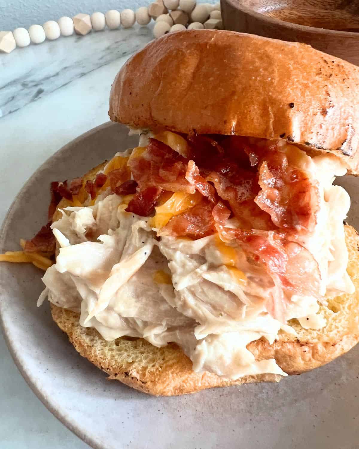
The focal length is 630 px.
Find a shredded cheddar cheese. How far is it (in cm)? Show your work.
Pixel: (174, 207)
Endpoints: (150, 223), (198, 192)
Size in the image = sqrt((198 - 150)^2 + (223 - 192)^2) = 57 px
True size ≈ 2.0 cm
Distance from the camera = focal length * true size / size in the image = 630 * 2.0 / 57 = 22.1 cm
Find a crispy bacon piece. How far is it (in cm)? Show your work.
Pixel: (279, 265)
Endpoints: (217, 225), (317, 297)
Size in the image = sqrt((317 - 217)^2 + (297 - 225)^2) = 123 px
True size ≈ 4.2 cm
Distance from the camera = focal length * true size / size in the image = 630 * 4.2 / 123 = 21.5 cm
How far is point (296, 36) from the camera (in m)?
0.273
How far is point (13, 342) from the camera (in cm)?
23.5
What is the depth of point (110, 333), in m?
0.232
